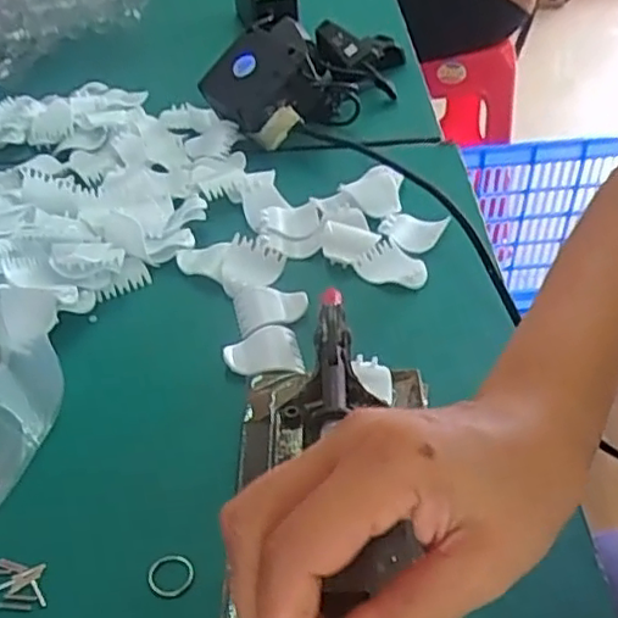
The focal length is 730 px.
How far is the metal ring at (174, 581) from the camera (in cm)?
33.8
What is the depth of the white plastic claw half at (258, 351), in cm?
43.8
